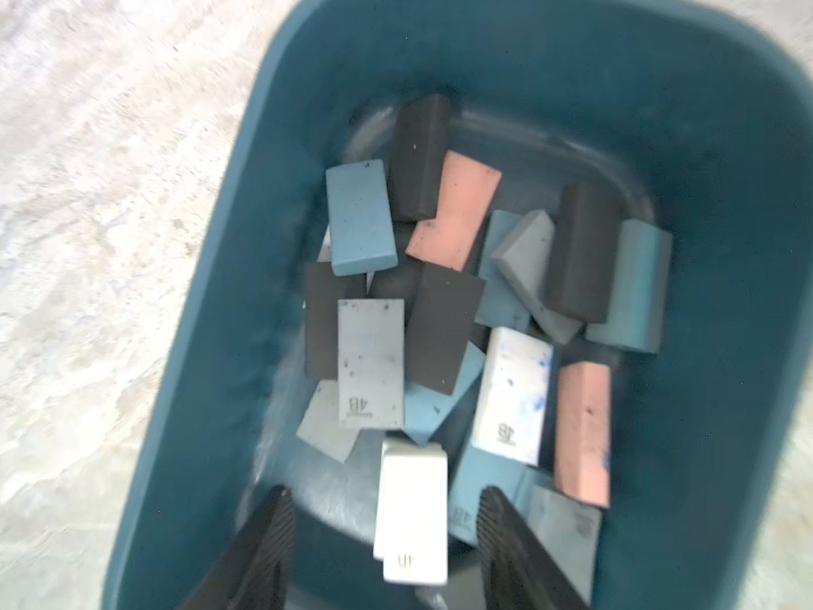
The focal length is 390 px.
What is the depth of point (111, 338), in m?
0.189
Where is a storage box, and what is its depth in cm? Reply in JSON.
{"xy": [758, 240], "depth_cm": 11.4}
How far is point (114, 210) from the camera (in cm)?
19.1
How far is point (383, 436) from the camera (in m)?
0.170
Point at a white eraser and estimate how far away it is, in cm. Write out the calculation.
Pixel: (414, 516)
Edges: (384, 515), (446, 515)
Size in the image = 446 − 384 = 62 px
Physical size ≈ 2.4 cm
Distance from the camera = focal length × physical size ÷ size in the image = 390 × 2.4 ÷ 62 = 15.1 cm
